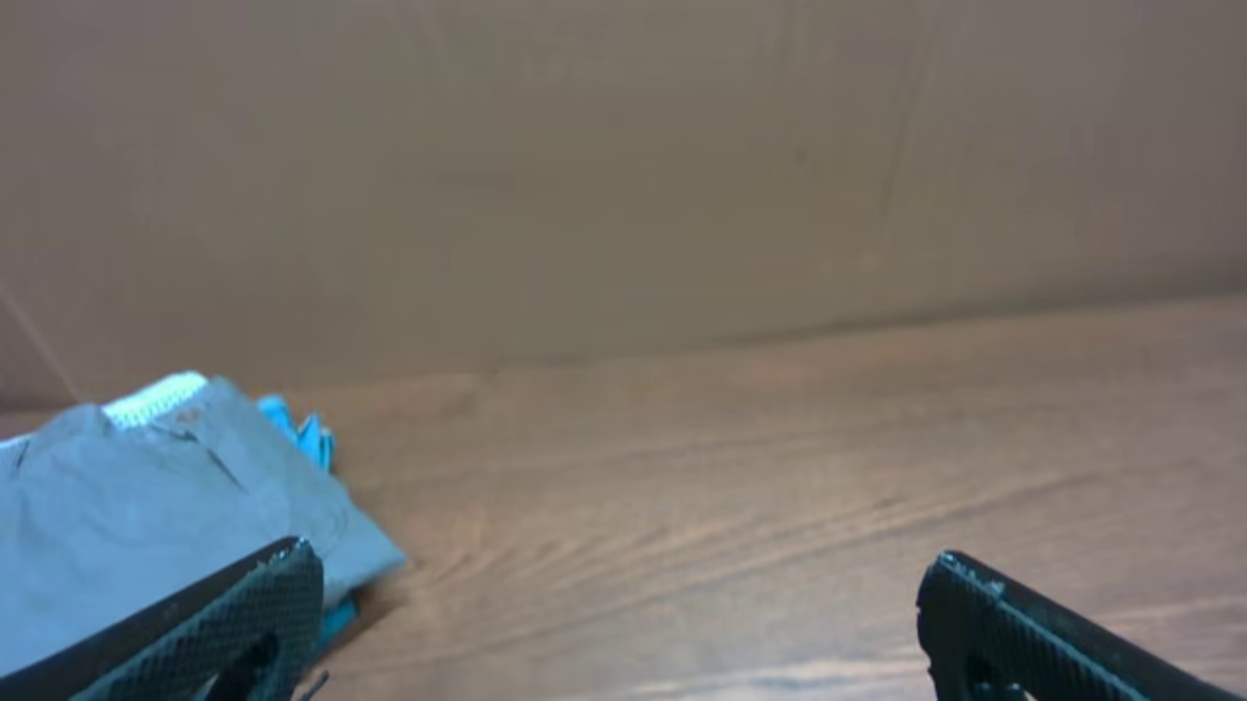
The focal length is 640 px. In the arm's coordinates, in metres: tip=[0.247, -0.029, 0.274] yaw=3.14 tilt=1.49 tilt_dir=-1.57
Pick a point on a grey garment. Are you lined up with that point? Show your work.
Grey garment: at (141, 505)
Where the gripper would land if it went straight down: below the picture
Offset right in the picture ≈ -0.292 m
Offset up in the picture ≈ 0.212 m
Picture right, in the arm's axes = (cos(yaw), sin(yaw)) = (cos(3.14), sin(3.14)) = (-1.000, 0.002)
Picture up, in the arm's axes = (-sin(yaw), cos(yaw)) = (-0.002, -1.000)
Move = offset right × picture right + offset up × picture up = -0.292 × (-1.000, 0.002) + 0.212 × (-0.002, -1.000) = (0.292, -0.213) m
New position = tip + move = (0.247, -0.029) + (0.292, -0.213) = (0.539, -0.242) m
Length of the move = √(0.292² + (-0.213)²) = 0.361 m
Lined up (within 0.02 m)? 0.361 ≥ 0.02, so no
